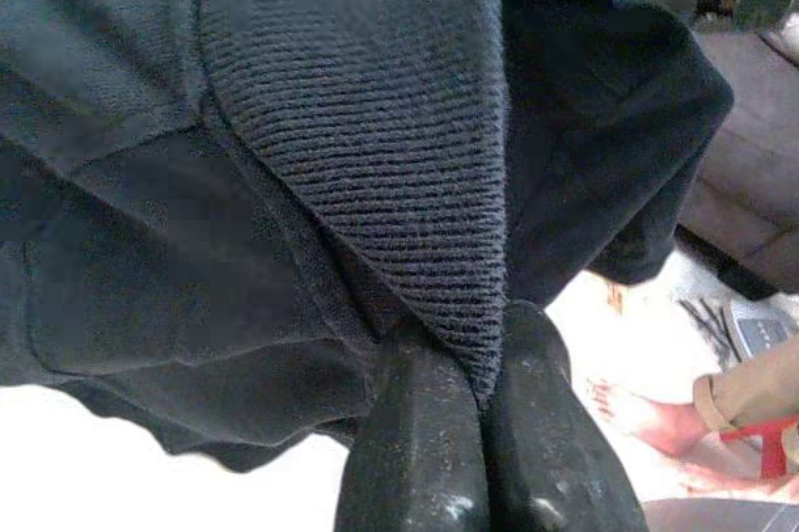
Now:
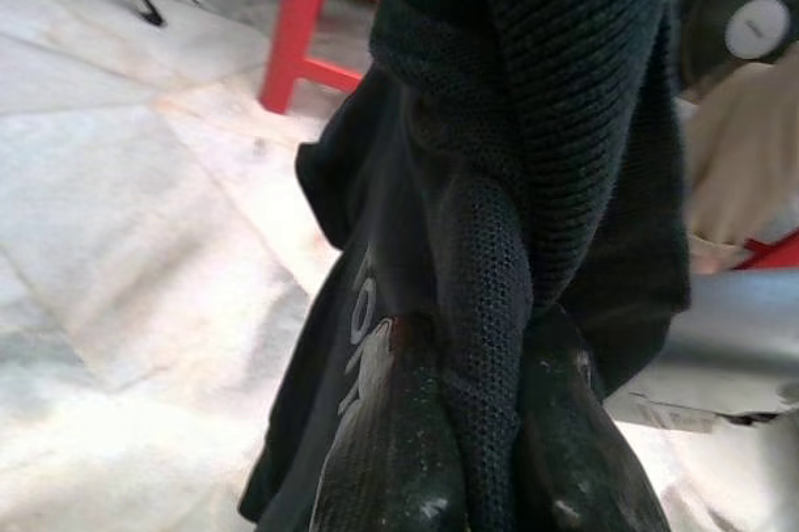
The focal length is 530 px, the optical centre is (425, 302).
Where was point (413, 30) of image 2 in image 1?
moved
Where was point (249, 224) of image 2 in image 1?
hidden
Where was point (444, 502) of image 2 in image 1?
on the gripper
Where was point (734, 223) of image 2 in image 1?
out of view
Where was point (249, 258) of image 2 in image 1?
hidden
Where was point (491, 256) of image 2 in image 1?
moved
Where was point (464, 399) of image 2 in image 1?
on the gripper
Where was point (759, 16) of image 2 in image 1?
out of view
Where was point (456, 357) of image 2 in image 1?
on the gripper
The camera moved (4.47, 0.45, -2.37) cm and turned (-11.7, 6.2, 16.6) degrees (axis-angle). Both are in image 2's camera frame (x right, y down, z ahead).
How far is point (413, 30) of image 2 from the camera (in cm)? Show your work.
Match in image 1: it moved, so can't triangulate
Estimated depth: about 7.0 cm
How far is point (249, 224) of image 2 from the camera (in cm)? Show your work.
Match in image 1: hidden, so can't triangulate
Estimated depth: about 90.5 cm
